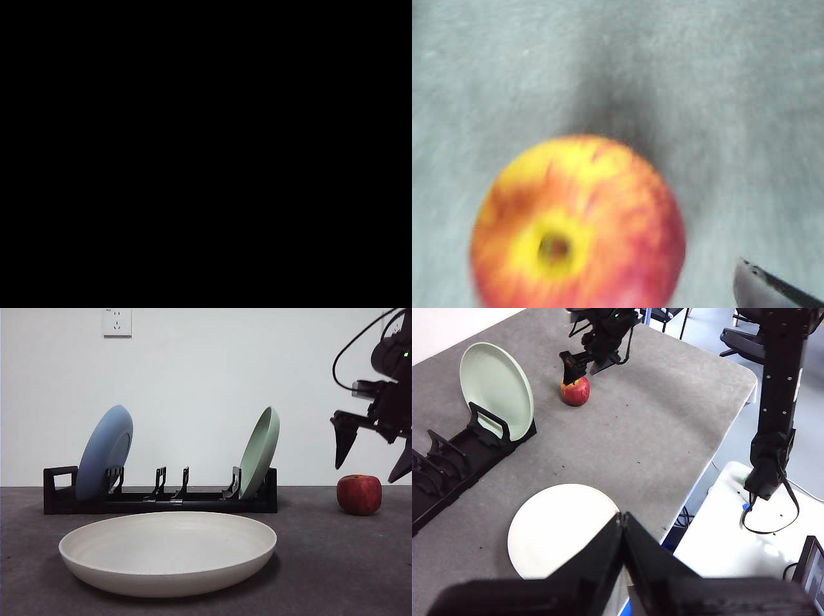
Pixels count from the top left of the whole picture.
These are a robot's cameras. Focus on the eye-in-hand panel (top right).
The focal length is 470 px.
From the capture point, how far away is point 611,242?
5.48 inches

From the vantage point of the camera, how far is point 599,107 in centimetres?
21.4

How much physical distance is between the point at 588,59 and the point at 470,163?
0.240 ft

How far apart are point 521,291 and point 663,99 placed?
108 millimetres

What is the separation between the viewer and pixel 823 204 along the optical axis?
0.645 ft

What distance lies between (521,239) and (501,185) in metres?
0.021

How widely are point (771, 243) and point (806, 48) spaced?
82 millimetres

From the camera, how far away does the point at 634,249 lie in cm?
13.9

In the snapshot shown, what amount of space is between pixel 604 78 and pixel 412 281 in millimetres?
127

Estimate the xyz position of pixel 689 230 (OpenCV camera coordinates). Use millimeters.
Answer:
(30, 33, 202)

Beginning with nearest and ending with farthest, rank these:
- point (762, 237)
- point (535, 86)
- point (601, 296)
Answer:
1. point (601, 296)
2. point (762, 237)
3. point (535, 86)

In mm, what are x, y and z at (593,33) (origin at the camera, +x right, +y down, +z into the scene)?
(-11, -55, 220)

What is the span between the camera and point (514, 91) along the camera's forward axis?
0.221 m

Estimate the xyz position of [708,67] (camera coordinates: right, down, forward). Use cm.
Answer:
(3.9, -3.7, 21.0)

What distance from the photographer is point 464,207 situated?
0.709 ft

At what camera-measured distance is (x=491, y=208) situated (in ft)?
0.500

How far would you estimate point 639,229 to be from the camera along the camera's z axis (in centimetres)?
14.1

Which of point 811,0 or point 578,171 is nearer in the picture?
point 578,171

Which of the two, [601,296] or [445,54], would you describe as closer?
[601,296]

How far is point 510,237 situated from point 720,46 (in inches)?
4.91

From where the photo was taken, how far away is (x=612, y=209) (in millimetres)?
141

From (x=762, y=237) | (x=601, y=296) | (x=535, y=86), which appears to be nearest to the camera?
(x=601, y=296)

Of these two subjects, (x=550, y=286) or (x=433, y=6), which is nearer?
(x=550, y=286)
